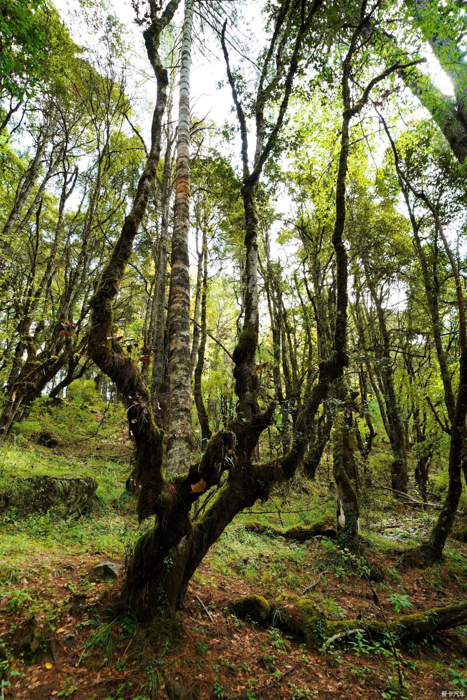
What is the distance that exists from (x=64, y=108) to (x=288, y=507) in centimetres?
1600

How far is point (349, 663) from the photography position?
4078 mm

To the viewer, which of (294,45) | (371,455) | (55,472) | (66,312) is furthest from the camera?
(371,455)

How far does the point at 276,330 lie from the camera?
16297 millimetres

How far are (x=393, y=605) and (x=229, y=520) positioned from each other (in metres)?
3.90

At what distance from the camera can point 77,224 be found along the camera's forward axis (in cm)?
1433

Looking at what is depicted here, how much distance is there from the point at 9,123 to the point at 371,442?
19305 mm

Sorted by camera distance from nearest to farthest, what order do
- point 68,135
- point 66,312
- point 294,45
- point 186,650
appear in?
point 186,650 → point 294,45 → point 66,312 → point 68,135

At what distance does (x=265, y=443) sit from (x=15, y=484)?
31.0 ft

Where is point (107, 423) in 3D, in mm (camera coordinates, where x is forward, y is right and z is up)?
(14195, -5852, -3402)

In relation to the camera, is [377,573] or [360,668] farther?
[377,573]

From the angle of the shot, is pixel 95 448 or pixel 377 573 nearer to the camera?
pixel 377 573

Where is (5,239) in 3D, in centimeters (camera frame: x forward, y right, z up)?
(769, -573, 278)

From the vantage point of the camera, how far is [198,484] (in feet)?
12.2

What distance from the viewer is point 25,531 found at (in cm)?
532

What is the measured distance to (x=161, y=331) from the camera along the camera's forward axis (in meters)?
9.85

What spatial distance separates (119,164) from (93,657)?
15071mm

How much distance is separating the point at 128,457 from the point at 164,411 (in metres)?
4.16

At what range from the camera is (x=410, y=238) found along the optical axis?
13.1m

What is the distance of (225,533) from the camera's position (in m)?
7.64

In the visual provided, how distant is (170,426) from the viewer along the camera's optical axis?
4.71 m

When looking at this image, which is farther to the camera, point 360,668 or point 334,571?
point 334,571

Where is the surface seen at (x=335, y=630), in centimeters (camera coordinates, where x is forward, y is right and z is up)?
(454, 151, -415)
